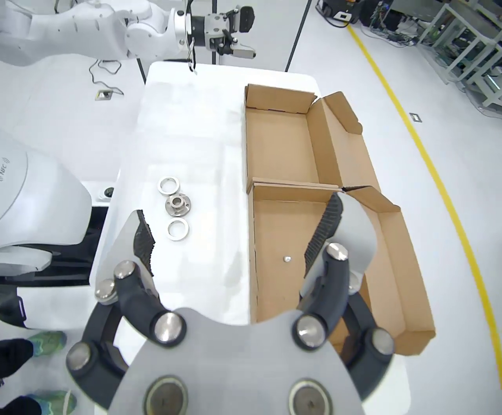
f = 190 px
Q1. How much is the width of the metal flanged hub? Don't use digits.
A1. fifty-four millimetres

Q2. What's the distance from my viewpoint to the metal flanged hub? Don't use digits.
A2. four hundred twenty millimetres

